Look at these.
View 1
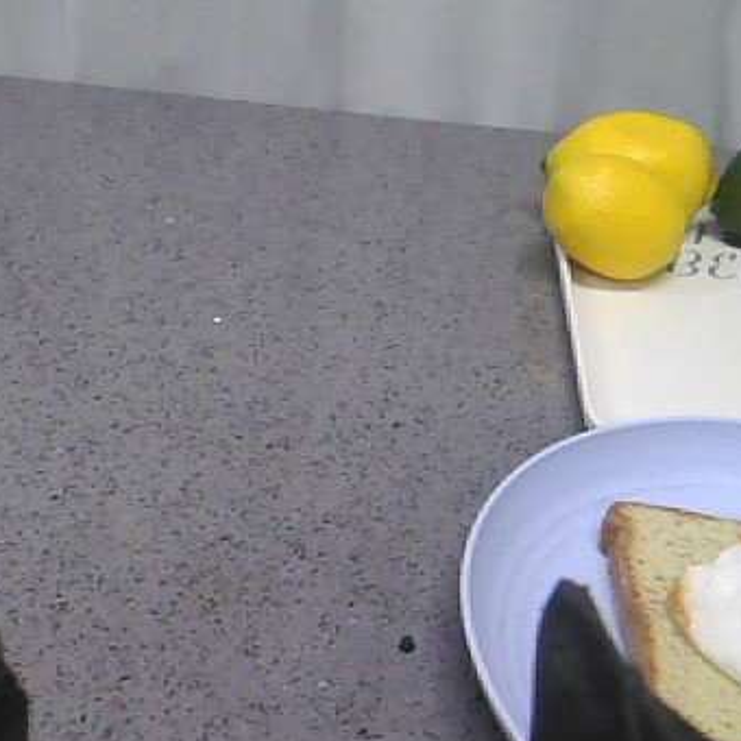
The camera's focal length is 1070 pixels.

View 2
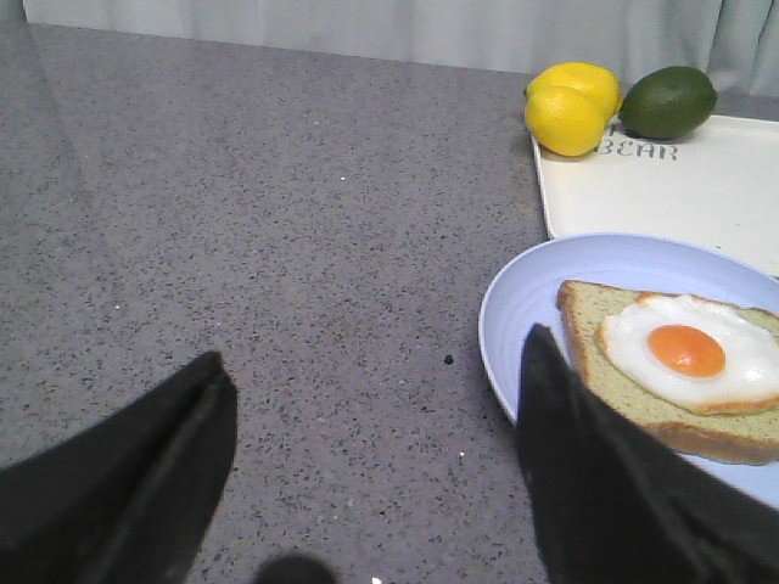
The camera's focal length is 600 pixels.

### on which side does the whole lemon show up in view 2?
Right

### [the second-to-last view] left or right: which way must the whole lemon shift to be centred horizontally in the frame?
Left

